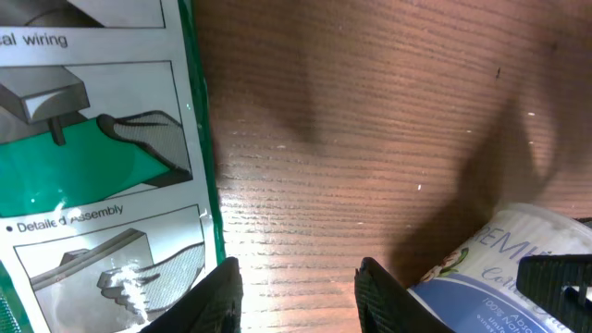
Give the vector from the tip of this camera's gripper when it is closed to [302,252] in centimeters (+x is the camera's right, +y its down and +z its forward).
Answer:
(0.3, 0.7, 4.8)

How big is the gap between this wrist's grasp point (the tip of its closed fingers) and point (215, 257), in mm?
37

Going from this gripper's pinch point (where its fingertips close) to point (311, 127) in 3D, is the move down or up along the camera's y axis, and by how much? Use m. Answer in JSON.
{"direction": "up", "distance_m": 0.050}

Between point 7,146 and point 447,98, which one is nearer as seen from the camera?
point 7,146

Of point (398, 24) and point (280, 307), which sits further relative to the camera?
point (280, 307)

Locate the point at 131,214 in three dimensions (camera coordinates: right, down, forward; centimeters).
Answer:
(-5.2, 1.5, 9.4)

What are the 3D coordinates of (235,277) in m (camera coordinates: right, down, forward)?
(-0.019, 0.033, 0.088)

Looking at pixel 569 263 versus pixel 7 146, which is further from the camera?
pixel 569 263

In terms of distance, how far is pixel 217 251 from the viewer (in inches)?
4.53

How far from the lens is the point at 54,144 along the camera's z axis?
81 millimetres

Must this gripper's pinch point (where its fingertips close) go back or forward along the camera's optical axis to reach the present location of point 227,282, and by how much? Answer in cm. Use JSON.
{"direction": "back", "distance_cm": 1.7}

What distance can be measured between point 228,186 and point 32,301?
0.07 meters

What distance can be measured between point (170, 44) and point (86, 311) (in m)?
0.09

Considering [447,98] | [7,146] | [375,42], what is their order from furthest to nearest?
[447,98], [375,42], [7,146]

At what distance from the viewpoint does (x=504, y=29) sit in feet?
0.47

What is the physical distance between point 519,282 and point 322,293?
8.7 cm

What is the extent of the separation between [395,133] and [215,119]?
0.08 m

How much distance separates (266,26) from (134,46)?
0.148 ft

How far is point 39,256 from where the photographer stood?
0.09 meters

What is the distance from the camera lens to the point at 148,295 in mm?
103

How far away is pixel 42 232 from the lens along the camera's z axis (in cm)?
8.5

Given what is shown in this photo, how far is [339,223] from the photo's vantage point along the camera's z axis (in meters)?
0.14

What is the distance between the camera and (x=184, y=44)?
9.2 centimetres

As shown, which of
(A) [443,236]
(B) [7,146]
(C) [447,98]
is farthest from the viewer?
(A) [443,236]

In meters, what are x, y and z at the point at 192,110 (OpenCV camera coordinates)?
(-0.034, -0.018, 0.098)

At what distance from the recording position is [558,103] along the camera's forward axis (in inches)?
6.77

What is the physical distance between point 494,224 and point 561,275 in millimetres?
50
